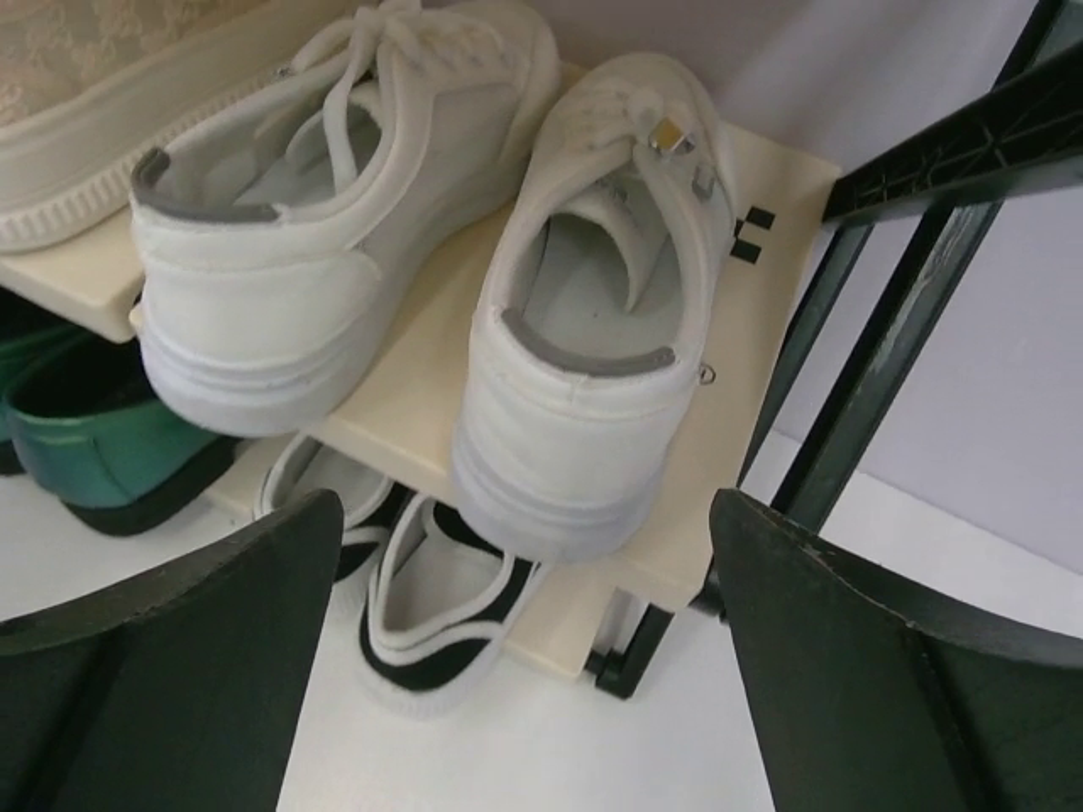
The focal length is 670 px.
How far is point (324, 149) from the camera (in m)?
0.22
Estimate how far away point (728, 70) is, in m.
0.33
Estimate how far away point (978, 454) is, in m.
0.45
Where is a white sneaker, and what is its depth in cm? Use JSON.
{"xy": [593, 320], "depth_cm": 24.5}
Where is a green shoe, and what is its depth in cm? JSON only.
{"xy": [98, 440], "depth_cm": 34.0}
